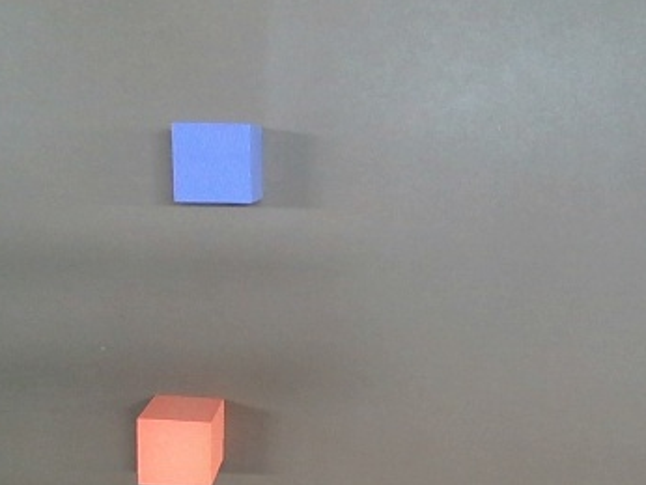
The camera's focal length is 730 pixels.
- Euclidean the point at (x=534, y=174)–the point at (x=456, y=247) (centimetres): 9.1
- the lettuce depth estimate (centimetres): Lettuce not found.
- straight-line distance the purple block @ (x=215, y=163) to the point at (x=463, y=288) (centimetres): 23.6
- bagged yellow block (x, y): No bagged yellow block in this image.
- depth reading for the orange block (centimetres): 60.6
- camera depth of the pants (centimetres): Not in this picture.
